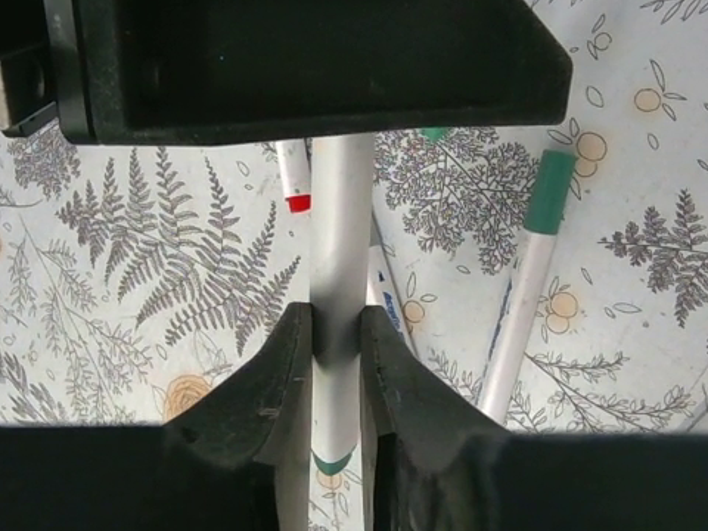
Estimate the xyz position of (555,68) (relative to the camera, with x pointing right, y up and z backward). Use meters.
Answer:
(0.036, 0.035, -0.113)

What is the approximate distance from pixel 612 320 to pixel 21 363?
1.099ft

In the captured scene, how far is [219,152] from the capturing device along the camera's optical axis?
0.30m

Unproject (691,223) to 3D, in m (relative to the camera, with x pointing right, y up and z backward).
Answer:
(0.118, 0.015, -0.223)

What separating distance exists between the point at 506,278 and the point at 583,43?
9.2 cm

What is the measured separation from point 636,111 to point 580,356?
9.2 centimetres

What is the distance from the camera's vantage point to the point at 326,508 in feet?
0.99

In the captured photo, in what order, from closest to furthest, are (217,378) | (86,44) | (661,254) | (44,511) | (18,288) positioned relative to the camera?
(44,511)
(86,44)
(661,254)
(217,378)
(18,288)

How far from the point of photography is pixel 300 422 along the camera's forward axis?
0.09 meters

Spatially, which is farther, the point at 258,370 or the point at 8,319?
the point at 8,319

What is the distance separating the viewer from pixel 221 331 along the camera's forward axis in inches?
12.46

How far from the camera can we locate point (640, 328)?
0.23 meters

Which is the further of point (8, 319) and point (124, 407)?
point (8, 319)

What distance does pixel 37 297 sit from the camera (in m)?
0.37

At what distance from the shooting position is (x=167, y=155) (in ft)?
1.04

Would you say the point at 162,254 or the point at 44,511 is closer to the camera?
the point at 44,511

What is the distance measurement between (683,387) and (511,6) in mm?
177

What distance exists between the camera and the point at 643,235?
0.23m

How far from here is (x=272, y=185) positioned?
0.962 feet

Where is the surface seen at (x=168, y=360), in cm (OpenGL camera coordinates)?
(-9.7, -5.0, -33.4)

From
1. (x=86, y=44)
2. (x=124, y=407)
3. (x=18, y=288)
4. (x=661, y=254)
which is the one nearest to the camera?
(x=86, y=44)

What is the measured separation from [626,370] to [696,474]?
0.22 metres

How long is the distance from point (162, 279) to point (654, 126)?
23.7 cm
